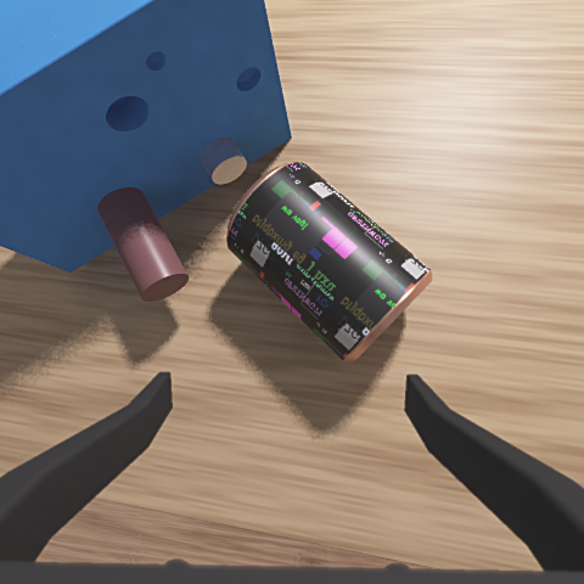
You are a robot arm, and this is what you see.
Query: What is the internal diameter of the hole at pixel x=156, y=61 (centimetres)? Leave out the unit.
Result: 1
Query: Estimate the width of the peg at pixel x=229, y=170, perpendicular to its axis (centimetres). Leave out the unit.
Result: 3
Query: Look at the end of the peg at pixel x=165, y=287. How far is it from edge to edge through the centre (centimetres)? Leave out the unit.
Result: 3
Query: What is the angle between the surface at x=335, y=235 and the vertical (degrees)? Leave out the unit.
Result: 78
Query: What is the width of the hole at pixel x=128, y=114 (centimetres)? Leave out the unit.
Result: 2
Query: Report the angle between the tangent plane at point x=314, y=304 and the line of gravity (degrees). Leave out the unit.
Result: 43
